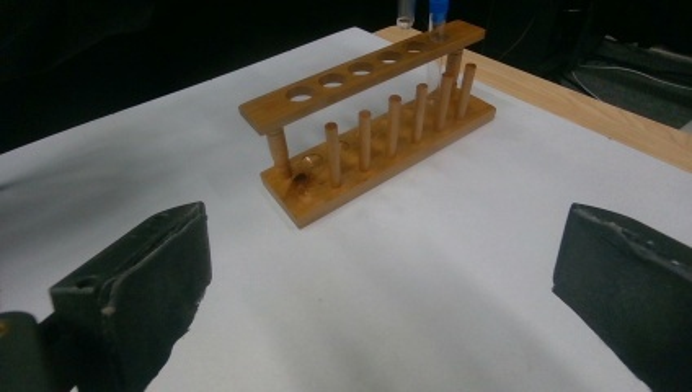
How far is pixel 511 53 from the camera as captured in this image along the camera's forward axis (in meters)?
1.418

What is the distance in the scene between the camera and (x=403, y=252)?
0.874ft

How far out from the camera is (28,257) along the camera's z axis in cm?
28.4

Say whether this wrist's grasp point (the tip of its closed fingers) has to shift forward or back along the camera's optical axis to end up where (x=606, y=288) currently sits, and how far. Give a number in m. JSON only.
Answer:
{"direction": "back", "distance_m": 0.038}

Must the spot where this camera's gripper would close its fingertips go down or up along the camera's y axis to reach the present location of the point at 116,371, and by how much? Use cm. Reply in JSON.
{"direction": "down", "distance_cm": 2.3}

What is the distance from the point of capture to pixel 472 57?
520 millimetres

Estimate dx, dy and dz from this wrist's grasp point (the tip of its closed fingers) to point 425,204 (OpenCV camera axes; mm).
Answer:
(58, 1, 186)

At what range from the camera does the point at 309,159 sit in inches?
12.81

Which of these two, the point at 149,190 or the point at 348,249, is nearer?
the point at 348,249

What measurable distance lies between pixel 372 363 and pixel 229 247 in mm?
141

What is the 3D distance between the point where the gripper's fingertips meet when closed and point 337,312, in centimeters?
14.3

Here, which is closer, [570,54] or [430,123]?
[430,123]

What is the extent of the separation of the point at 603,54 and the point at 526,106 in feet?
5.896

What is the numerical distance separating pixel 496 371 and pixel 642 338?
15.9 centimetres

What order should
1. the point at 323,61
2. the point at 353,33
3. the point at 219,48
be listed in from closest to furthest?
1. the point at 323,61
2. the point at 353,33
3. the point at 219,48

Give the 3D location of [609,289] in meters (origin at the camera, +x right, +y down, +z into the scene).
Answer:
(0.055, 0.020, 0.074)

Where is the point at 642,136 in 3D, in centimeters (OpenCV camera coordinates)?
(31.5, -6.3, 37.3)

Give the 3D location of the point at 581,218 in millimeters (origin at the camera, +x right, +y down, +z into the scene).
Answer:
(53, 5, 80)

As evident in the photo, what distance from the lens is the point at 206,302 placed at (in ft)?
0.810

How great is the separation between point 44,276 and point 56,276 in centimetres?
1.0

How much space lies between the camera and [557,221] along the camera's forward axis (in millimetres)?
277

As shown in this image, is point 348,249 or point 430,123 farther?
point 430,123

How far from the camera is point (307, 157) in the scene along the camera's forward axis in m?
0.326

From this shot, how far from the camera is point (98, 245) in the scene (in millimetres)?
288

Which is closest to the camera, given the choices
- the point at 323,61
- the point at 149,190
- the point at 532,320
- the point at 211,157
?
the point at 532,320

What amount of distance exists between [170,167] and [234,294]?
172mm

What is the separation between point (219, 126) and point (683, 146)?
1.594 ft
